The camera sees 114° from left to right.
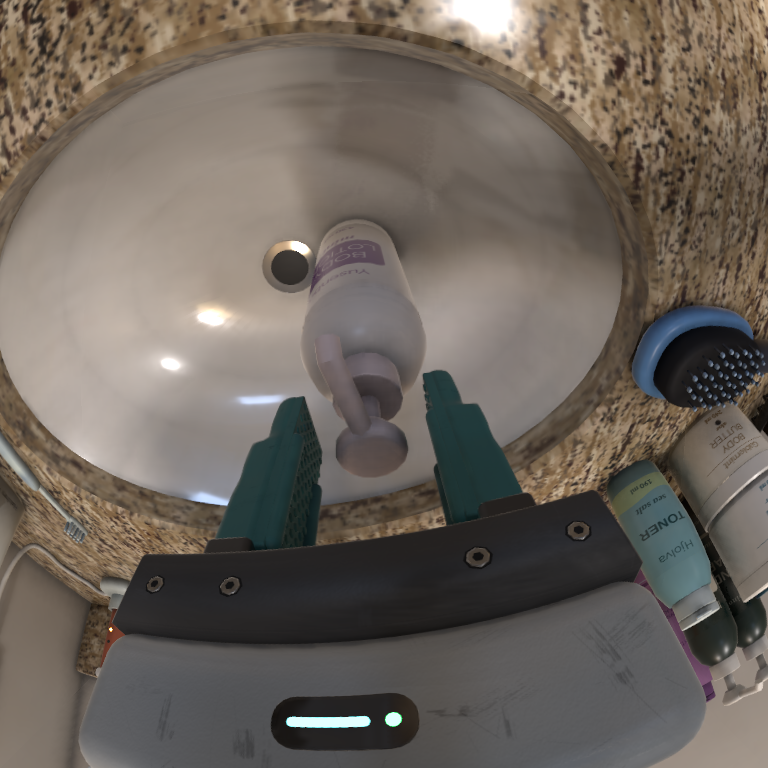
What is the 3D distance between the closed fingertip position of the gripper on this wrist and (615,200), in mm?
160

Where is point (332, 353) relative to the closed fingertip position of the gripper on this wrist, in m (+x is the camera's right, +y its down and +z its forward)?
(-0.009, -0.021, -0.043)

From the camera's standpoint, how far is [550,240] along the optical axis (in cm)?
23.6

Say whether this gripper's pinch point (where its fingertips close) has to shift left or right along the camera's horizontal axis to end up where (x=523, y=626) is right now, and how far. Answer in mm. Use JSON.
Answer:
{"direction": "right", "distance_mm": 25}

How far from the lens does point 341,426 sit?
340mm

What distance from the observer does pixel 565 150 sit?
15.4 centimetres

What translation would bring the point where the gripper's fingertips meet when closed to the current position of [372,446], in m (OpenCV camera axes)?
(0.002, 0.009, -0.024)

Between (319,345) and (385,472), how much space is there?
0.179ft

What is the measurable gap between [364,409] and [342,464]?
2.4cm

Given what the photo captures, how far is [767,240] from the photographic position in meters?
0.14

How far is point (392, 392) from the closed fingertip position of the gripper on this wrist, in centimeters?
1.3

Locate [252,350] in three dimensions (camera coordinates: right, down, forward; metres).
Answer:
(-0.121, -0.031, 0.340)

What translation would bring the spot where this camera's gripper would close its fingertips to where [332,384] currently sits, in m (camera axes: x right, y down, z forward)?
(-0.010, -0.012, -0.039)

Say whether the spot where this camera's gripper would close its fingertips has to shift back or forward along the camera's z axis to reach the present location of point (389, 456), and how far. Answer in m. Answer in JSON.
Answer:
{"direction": "back", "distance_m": 0.020}

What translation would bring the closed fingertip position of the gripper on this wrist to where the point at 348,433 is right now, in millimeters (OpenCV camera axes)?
(-6, 4, -25)

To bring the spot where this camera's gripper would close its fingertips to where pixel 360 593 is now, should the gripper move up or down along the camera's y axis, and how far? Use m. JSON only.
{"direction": "down", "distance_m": 0.021}

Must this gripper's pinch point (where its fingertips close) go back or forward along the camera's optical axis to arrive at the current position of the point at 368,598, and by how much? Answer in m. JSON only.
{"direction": "back", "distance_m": 0.100}

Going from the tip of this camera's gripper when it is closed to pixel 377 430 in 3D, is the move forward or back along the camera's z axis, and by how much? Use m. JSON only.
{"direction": "back", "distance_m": 0.027}

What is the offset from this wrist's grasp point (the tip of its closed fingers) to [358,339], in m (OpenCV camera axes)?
(-0.005, -0.031, 0.007)
